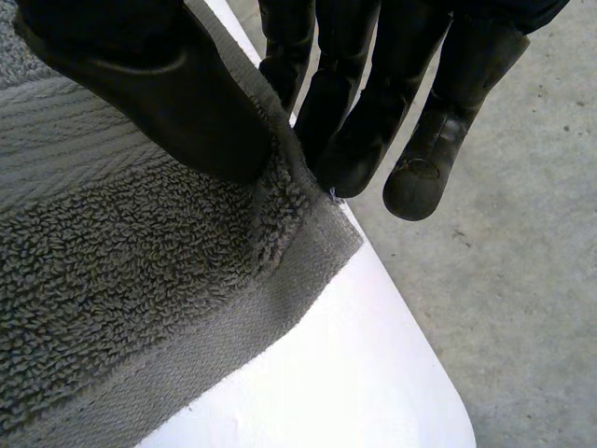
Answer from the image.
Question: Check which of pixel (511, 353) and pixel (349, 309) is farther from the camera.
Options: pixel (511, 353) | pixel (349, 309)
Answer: pixel (511, 353)

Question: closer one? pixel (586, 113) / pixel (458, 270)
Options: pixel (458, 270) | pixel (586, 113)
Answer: pixel (586, 113)

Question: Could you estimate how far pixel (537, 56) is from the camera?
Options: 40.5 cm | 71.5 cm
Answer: 40.5 cm

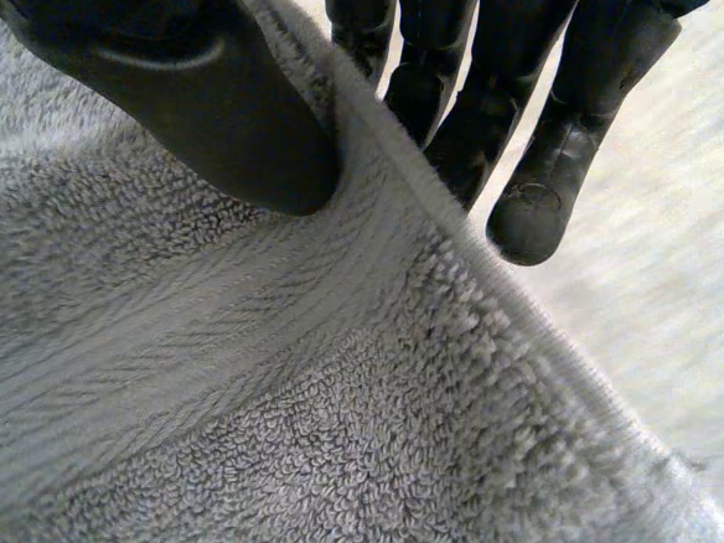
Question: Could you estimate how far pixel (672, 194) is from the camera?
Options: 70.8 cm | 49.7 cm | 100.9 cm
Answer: 49.7 cm

